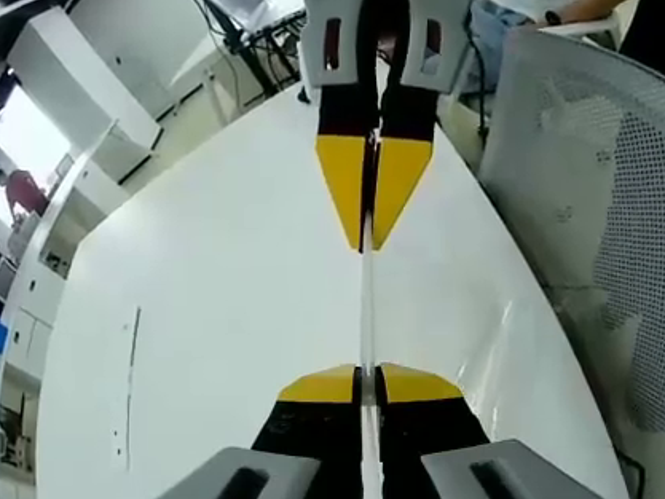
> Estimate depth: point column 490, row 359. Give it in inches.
10 in
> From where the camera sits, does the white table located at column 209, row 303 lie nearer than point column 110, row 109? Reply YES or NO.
YES
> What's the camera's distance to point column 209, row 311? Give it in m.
0.46 m
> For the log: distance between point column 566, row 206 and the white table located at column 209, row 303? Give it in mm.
454 mm
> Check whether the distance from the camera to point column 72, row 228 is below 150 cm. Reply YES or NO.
NO
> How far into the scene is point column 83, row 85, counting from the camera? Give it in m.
2.81 m
